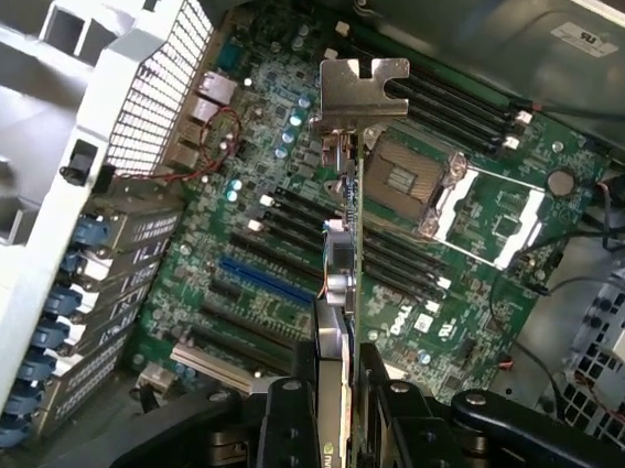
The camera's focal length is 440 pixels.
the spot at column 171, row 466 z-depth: 0.087 m
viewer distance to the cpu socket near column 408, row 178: 0.336 m
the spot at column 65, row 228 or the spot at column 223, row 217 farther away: the spot at column 223, row 217
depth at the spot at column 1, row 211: 0.322 m
